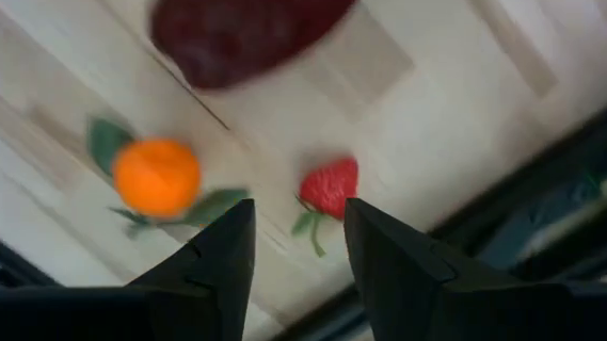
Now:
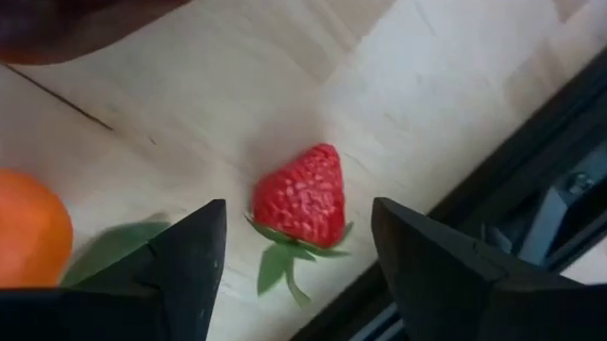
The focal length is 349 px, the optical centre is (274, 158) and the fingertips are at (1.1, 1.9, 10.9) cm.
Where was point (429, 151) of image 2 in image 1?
[430, 178]
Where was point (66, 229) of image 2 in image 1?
[196, 184]
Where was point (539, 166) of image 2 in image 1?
[510, 199]
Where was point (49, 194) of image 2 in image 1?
[194, 162]
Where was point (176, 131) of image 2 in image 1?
[264, 139]
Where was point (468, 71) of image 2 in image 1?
[460, 125]
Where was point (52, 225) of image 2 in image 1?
[190, 181]
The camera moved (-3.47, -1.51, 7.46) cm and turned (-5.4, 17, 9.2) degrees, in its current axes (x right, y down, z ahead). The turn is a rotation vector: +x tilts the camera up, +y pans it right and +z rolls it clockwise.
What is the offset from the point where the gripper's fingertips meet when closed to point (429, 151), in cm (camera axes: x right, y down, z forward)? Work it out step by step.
In image 1: (430, 178)
Lens distortion: small
Corrected for the turn = (430, 178) rotated by (5.4, -17, -9.2) degrees = (316, 129)
Shift in x = 316 - 429 = -113 px
Pixels from centre = 316 - 274 = 42 px
Depth = (focal length * move right - pixels from centre * move ahead) / shift = (349 * (-3.47) - 42 * 7.46) / (-113) = (-1211.03 - 313.32) / (-113) = -1524.35 / (-113) = 13.5 cm
Right of the camera = (x - centre x) * depth / focal length = (429 - 274) * 13.5 / 349 = 6.0 cm
Down from the camera = (y - centre y) * depth / focal length = (151 - 158) * 13.5 / 349 = -0.3 cm
From the fingertips = (right, down, depth) - fingertips = (6.0, -0.3, 13.5) - (1.1, 1.9, 10.9) = (4.9, -2.2, 2.6) cm
Between the fingers? no
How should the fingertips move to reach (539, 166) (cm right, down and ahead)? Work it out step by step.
In image 1: (510, 199)
Lens distortion: small
Corrected for the turn = (510, 199) rotated by (5.4, -17, -9.2) degrees = (382, 137)
Shift in x = 382 - 539 = -157 px
Pixels from centre = 382 - 274 = 108 px
Depth = (focal length * move right - pixels from centre * move ahead) / shift = (349 * (-3.47) - 108 * 7.46) / (-157) = (-1211.03 - 805.68) / (-157) = -2016.71 / (-157) = 12.8 cm
Right of the camera ~ 9.9 cm
Down from the camera ~ 0.3 cm
From the fingertips = (right, down, depth) - fingertips = (9.9, 0.3, 12.8) - (1.1, 1.9, 10.9) = (8.8, -1.6, 1.9) cm
Between the fingers? no
